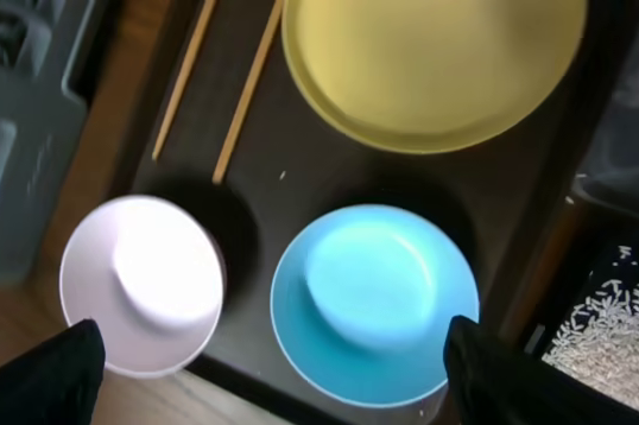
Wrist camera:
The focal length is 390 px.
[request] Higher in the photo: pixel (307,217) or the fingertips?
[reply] In the photo, pixel (307,217) appears higher than the fingertips.
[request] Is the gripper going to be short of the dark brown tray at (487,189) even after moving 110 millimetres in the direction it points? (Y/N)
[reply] Y.
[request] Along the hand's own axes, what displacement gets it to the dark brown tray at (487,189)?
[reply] The TCP reaches the dark brown tray at (487,189) after a tool-frame translation of 147 millimetres to the right, 21 millimetres down and 169 millimetres forward.
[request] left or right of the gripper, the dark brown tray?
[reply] In the photo, the dark brown tray is found to the right of the gripper.
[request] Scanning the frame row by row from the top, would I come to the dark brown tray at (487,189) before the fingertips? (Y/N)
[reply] Y.
